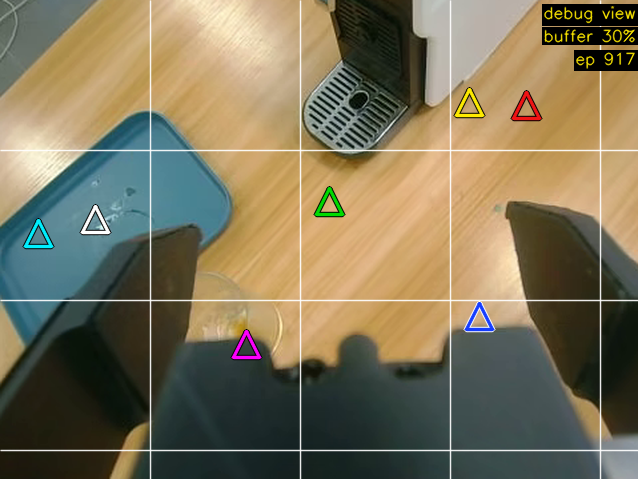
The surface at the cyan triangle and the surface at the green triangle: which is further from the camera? the surface at the cyan triangle
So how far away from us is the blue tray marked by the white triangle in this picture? 42.4 centimeters
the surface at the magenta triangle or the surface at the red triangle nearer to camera the surface at the magenta triangle
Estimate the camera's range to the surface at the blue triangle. 31.7 centimeters
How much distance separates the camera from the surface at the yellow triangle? 36.8 centimeters
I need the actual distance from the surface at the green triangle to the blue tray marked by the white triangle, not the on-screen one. 24.2 centimeters
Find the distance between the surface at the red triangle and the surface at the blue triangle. 20.0 centimeters
